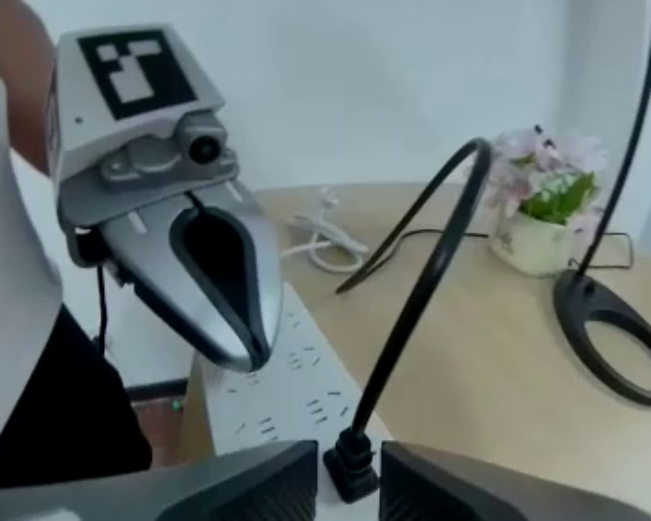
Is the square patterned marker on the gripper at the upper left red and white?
No, it's black and white.
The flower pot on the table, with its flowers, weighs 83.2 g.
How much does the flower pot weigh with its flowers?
83.2 g
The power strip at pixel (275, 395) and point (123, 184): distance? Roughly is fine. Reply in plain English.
That's roughly 140 mm.
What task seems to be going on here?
A gripper seems to be plugging a black plug into a white power strip.
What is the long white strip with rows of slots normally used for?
It is used to supply electricity to several devices from one outlet.
